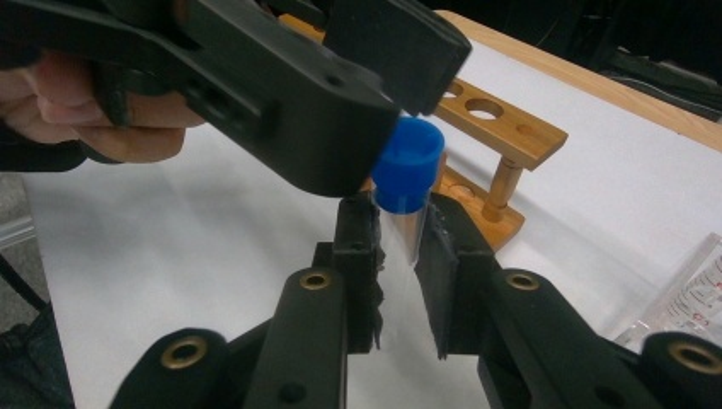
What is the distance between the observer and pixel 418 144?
6.8cm

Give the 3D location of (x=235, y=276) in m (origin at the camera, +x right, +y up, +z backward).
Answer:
(-0.079, -0.047, -0.236)

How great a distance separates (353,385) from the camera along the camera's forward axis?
0.630ft

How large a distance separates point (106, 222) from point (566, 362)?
0.301 metres

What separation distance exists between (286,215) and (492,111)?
0.157 metres

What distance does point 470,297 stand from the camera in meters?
0.075

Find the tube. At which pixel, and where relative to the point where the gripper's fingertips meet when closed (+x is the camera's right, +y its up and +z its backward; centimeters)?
(401,225), offset (0.0, 0.2, 3.2)

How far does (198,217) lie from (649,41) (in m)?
2.242

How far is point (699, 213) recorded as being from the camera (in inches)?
11.15

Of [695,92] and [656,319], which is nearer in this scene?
[656,319]

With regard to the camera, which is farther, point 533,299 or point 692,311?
point 692,311

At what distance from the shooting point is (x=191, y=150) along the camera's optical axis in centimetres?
32.1

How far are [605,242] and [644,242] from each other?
0.094 feet

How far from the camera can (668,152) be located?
13.14 inches

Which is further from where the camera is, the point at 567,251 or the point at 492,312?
the point at 567,251

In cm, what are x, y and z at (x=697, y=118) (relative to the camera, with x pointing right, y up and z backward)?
(37.6, 9.5, -41.0)

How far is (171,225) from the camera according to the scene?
0.862 ft

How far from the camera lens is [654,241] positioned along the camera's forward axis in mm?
263
